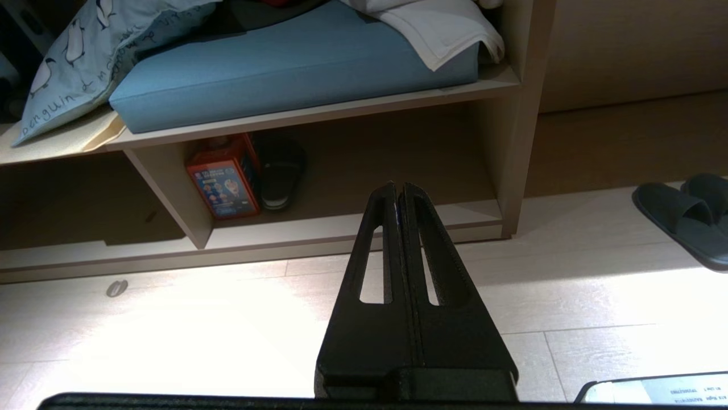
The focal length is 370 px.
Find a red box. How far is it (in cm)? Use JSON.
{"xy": [223, 167], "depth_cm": 94.4}
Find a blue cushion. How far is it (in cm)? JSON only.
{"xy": [330, 57], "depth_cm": 67.7}
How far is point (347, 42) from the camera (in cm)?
68.7
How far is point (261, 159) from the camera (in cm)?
109.7
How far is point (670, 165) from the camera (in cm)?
100.7
